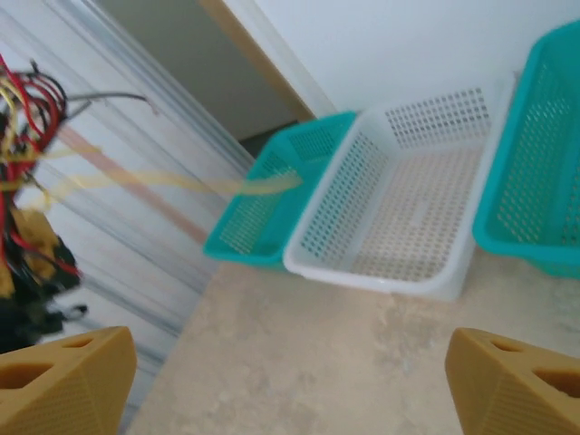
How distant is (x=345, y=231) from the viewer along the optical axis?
0.603 meters

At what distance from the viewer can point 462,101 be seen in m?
0.542

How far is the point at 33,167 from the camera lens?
277 mm

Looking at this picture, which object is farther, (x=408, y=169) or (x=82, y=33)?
(x=82, y=33)

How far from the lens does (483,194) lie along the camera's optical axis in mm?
382

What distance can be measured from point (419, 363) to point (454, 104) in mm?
388

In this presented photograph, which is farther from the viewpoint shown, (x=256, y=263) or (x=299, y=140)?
(x=299, y=140)

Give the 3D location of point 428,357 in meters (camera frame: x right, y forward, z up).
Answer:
(0.167, 0.421, -0.169)

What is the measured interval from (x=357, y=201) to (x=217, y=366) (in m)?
0.396

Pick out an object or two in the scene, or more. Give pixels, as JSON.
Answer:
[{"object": "strand", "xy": [181, 184]}]

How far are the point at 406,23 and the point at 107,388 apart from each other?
663 millimetres

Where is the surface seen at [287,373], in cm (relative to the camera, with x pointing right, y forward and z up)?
(0.0, 54.2, -24.1)

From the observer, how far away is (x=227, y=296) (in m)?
0.775

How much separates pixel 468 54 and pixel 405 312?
432 millimetres

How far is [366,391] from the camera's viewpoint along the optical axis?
445 mm

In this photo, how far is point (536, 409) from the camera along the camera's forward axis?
2.44 inches

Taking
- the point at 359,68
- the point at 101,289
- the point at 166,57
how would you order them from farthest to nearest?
the point at 166,57 > the point at 101,289 > the point at 359,68

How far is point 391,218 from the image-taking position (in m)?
0.589
